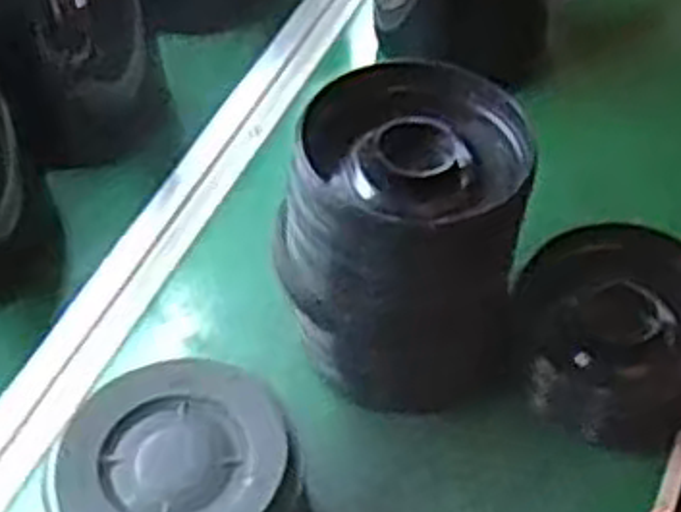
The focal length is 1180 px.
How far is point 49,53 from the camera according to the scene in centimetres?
78.0

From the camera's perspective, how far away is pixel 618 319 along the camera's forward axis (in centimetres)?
66.3

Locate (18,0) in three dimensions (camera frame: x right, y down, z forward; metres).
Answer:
(-0.205, -0.163, 0.760)

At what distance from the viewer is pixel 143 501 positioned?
568 mm

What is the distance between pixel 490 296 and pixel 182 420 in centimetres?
18.3

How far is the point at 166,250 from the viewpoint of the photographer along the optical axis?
2.516 feet

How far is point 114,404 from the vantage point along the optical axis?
23.29 inches

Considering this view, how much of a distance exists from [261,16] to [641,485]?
0.481m

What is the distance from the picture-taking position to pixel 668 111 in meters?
1.092

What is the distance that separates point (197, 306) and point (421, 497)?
0.194m

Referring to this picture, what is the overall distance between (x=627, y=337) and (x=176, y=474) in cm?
26.4

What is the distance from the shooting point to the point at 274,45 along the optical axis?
892 mm

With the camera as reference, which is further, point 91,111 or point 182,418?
point 91,111

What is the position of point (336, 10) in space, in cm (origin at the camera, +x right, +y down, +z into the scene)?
(-0.3, -19.1, 90.9)

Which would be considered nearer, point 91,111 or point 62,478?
point 62,478

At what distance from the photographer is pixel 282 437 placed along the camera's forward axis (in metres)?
0.589

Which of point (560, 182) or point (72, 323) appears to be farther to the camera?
point (560, 182)

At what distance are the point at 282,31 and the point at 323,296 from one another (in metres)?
0.340

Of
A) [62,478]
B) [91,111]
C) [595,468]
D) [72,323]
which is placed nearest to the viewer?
[62,478]

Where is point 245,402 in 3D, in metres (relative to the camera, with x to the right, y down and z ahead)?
(-0.047, 0.073, 0.596)

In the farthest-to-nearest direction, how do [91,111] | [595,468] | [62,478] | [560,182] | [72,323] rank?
[560,182]
[91,111]
[72,323]
[595,468]
[62,478]

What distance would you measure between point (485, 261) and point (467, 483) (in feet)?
0.398

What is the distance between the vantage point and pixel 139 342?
0.725 meters
